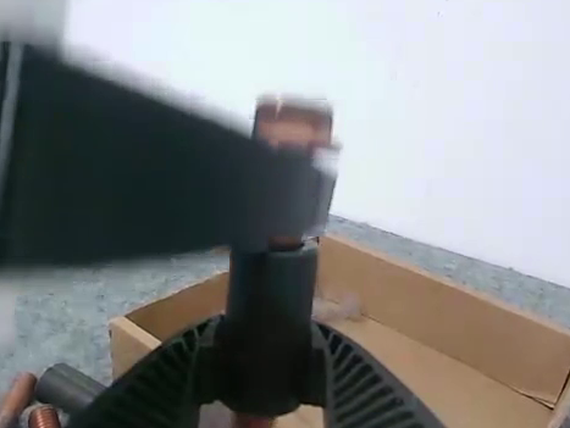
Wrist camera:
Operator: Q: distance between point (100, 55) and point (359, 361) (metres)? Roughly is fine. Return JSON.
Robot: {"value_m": 0.60}
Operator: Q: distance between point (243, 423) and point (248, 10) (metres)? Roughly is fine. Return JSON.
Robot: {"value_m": 0.46}
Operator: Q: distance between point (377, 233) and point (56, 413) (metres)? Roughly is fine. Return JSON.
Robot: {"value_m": 0.33}
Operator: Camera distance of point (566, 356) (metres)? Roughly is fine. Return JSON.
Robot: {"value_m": 0.27}
